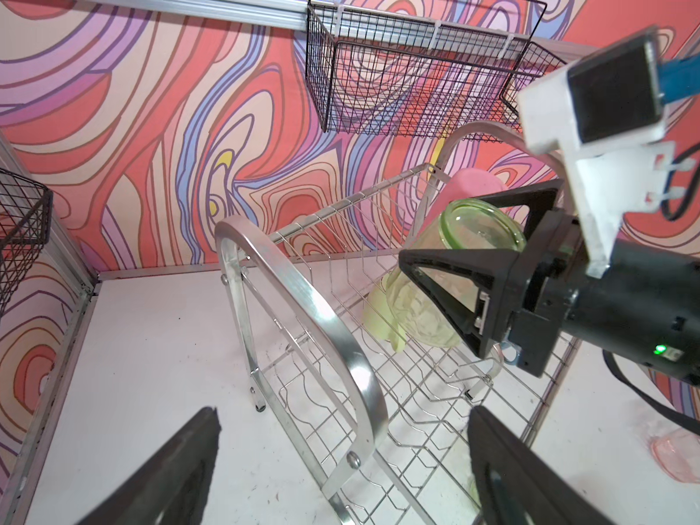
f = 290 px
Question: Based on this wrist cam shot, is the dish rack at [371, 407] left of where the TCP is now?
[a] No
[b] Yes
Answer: a

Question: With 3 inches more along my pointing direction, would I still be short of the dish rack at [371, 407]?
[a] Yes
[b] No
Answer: b

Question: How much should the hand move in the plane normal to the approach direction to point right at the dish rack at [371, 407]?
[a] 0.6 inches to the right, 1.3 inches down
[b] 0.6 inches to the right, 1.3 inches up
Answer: a

